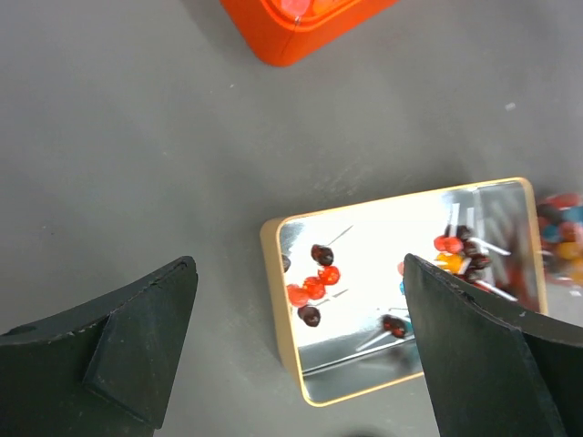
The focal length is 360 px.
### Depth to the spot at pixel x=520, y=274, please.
roughly 0.282 m

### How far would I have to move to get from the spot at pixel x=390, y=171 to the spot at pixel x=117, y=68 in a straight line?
roughly 0.204 m

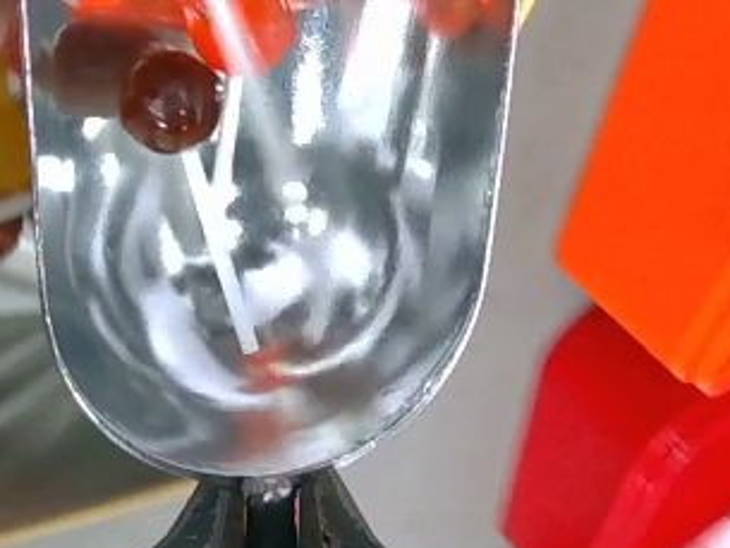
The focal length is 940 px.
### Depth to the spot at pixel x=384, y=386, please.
roughly 0.123 m

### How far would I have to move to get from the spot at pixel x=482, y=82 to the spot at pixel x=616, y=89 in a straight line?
roughly 0.146 m

